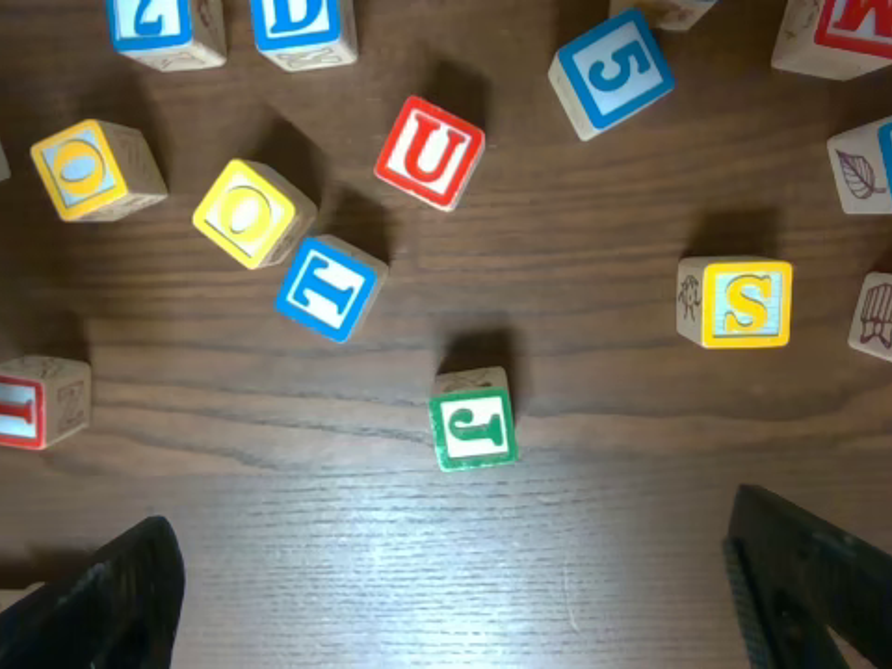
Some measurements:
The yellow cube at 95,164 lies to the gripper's left.
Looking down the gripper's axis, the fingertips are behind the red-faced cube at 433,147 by 144 millimetres.
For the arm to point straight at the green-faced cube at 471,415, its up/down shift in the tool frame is 50 millimetres down.
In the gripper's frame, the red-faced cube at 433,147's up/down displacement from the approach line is 43 millimetres up.
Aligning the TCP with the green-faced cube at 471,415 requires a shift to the right.
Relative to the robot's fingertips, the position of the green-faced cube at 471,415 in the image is higher.
